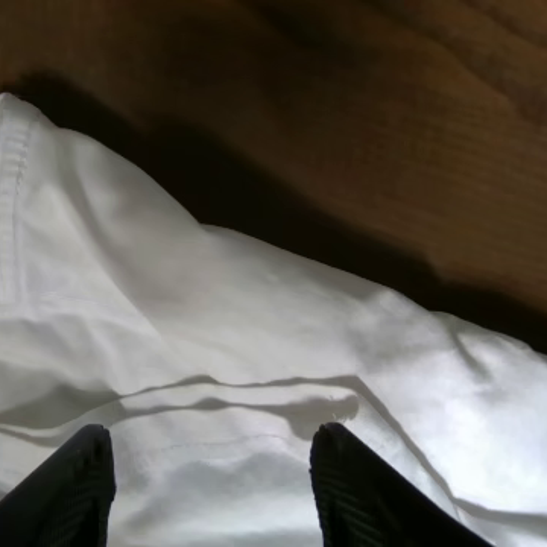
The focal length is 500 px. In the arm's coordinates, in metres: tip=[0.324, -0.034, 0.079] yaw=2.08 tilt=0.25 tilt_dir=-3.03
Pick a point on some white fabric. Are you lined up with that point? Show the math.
White fabric: pixel (143, 325)
Spot straight below the gripper: (190, 327)
Error right in the image ≈ -0.015 m
Error up in the image ≈ -0.001 m
Image right, in the arm's axes = (cos(yaw), sin(yaw)) = (cos(2.08), sin(2.08)) = (-0.487, 0.873)
Image up, in the arm's axes = (-sin(yaw), cos(yaw)) = (-0.873, -0.487)
Move = error right * image right + error up * image up = -0.015 * (-0.487, 0.873) + (-0.001) * (-0.873, -0.487) = (0.008, -0.013) m
Target = tip + move = (0.324, -0.034) + (0.008, -0.013) = (0.332, -0.047) m
Distance to move = sqrt(0.008^2 + (-0.013)^2) = 0.015 m
Lined up (within 0.02 m)? 0.015 < 0.02, so yes
